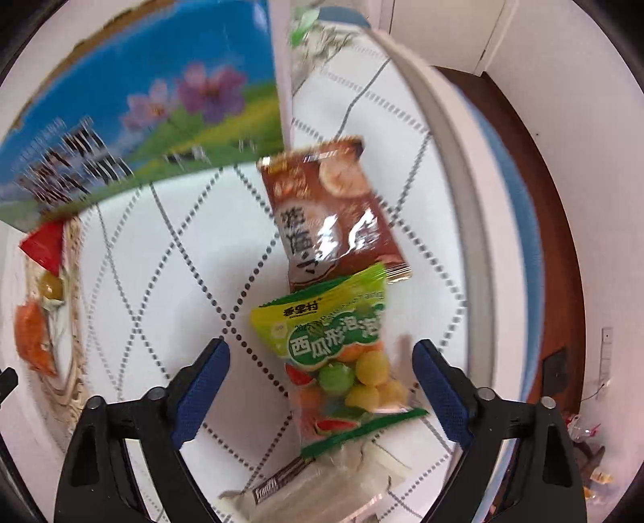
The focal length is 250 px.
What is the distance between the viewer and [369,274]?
0.396 ft

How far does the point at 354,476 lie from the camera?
0.104 meters

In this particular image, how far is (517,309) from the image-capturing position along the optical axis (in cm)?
11.3

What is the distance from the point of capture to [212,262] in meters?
0.134

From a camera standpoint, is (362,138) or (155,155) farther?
(362,138)

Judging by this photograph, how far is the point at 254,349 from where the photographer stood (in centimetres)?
12.8

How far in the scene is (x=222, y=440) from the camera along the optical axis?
122mm

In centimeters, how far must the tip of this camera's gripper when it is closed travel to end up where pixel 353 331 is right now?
2.4

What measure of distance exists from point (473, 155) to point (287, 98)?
124mm

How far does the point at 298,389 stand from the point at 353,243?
8.1cm

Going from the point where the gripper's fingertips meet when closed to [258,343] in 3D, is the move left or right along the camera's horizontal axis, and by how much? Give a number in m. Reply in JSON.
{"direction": "left", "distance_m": 0.034}

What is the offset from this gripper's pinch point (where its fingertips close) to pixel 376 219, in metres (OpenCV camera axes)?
(0.029, -0.064, 0.000)

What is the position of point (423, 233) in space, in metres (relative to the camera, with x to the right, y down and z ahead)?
(0.058, -0.021, 0.129)

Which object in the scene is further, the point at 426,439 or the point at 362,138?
the point at 362,138

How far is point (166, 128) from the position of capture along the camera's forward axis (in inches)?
3.79

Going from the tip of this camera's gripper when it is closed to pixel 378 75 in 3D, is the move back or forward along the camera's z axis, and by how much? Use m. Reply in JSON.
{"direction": "forward", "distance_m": 0.023}

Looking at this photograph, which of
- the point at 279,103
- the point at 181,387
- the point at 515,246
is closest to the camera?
the point at 181,387

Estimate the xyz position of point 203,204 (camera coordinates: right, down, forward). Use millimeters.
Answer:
(-72, -42, 140)

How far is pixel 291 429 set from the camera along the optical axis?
122 mm

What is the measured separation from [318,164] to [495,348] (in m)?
0.148

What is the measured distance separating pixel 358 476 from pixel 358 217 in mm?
147

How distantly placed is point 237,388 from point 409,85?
24.6cm

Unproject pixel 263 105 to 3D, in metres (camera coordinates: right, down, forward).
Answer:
(-0.027, -0.079, 0.097)

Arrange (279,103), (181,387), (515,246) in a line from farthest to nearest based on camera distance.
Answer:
(515,246) > (279,103) > (181,387)

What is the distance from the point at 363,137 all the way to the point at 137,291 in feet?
0.592

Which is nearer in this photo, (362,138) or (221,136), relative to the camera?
(221,136)

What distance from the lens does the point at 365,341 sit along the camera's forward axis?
0.365 feet
